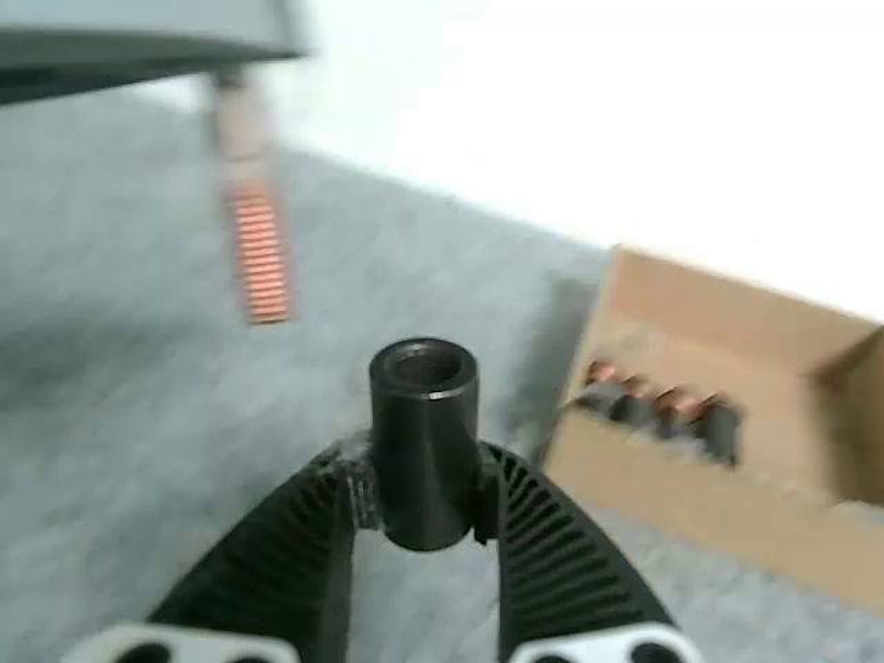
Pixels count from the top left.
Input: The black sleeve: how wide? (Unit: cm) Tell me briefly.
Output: I'd estimate 2.0cm.
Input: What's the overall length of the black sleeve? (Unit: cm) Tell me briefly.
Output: About 4.0cm.
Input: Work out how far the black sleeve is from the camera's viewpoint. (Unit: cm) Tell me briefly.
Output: The depth is 10.4cm.
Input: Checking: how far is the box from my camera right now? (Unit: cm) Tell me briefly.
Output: Roughly 23.5cm.
